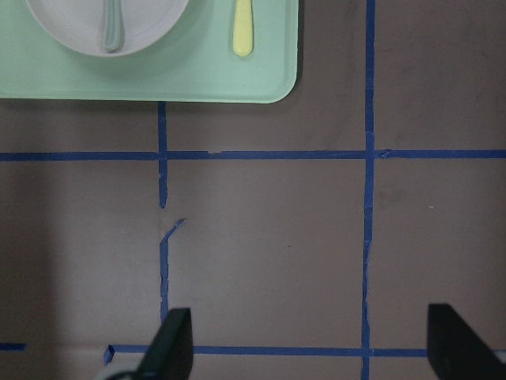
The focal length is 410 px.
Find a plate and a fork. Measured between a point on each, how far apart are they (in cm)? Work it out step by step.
Plate: at (166, 10), depth ≈ 46.8 cm
Fork: at (245, 10), depth ≈ 46.4 cm
Gap in the image plane ≈ 9.1 cm
Depth gap = 46.8 − 46.4 = 0.4 cm
Straight-line distance = √(gap in the image plane² + depth gap²) = √(9.1² + 0.4²) = 9.1 cm
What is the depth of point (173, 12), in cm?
46.6
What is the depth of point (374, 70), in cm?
46.6
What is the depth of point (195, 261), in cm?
48.4
